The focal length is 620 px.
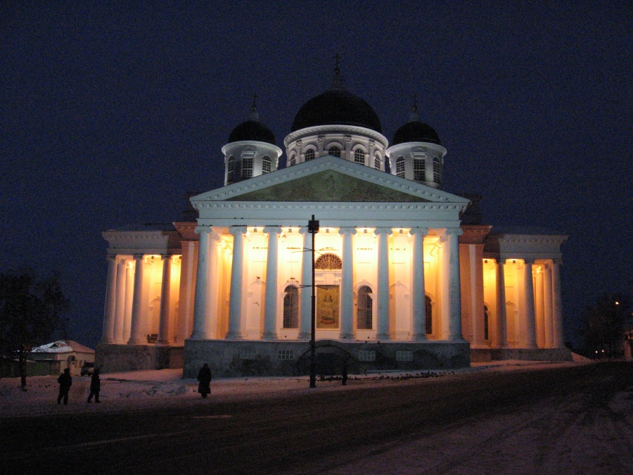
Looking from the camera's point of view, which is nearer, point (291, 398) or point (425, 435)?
point (425, 435)

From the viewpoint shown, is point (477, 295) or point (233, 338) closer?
point (233, 338)

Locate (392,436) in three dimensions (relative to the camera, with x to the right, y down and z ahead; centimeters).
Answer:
(145, 378, 1179)

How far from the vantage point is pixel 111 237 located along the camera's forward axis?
46.8 m

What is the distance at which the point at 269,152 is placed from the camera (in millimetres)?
47344

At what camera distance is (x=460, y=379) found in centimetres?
2808

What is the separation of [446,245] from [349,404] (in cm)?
2056

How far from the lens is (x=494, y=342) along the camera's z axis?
44.8 m

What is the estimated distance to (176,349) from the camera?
4244cm

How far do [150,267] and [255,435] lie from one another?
37476 millimetres

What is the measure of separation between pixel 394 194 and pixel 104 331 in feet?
79.6

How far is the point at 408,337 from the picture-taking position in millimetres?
39438

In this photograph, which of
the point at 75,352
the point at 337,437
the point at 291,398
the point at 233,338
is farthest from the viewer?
the point at 75,352

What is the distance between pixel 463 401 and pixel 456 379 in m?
10.2

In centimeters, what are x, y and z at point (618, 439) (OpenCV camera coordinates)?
(554, 370, 1139)

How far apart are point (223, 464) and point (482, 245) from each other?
36.6 m

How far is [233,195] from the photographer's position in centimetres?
3725

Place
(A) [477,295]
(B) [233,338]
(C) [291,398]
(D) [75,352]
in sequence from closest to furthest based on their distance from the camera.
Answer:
(C) [291,398], (B) [233,338], (A) [477,295], (D) [75,352]

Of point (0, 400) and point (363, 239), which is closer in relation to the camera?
point (0, 400)

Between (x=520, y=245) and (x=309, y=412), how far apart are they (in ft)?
108

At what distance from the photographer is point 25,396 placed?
24.8 m

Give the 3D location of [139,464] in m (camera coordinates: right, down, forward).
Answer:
(-2.62, 3.35, 9.20)

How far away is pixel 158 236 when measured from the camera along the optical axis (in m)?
46.2
